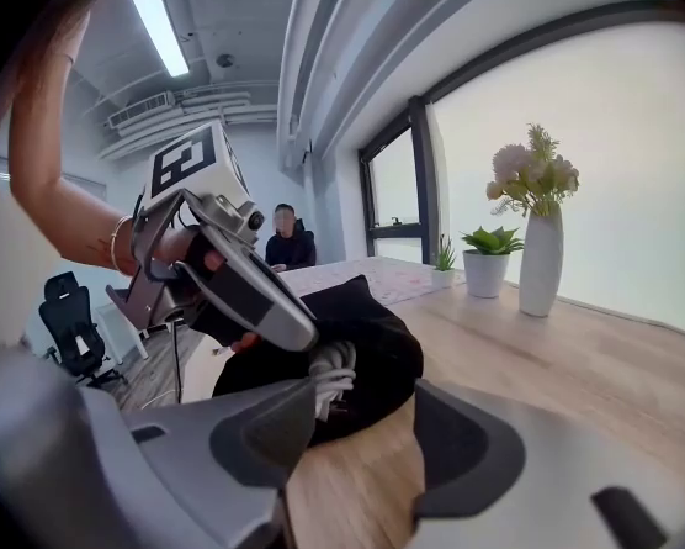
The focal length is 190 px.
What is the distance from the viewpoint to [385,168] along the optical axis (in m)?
1.565

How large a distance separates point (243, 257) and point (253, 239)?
6.2 cm

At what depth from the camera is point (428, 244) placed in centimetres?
112.5

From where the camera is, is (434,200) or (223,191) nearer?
(223,191)

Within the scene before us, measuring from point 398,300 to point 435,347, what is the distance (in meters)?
0.195

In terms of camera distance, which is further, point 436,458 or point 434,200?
point 434,200

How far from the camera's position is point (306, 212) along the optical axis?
2670mm

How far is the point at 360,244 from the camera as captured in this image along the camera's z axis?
6.613ft

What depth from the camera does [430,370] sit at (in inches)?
7.25

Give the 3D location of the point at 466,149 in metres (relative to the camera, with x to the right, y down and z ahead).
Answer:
(0.658, -0.711, 0.801)

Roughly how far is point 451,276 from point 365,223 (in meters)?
1.653

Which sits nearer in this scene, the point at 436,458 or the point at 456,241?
the point at 436,458

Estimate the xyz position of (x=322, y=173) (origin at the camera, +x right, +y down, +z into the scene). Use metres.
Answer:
(-0.289, -1.341, 2.354)

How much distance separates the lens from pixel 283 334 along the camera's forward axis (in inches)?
4.53

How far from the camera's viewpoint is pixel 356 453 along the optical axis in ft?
0.362

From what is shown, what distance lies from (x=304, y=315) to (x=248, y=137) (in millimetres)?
3328

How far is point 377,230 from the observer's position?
1.859m

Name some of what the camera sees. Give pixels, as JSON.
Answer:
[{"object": "coiled white cord", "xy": [330, 373]}]
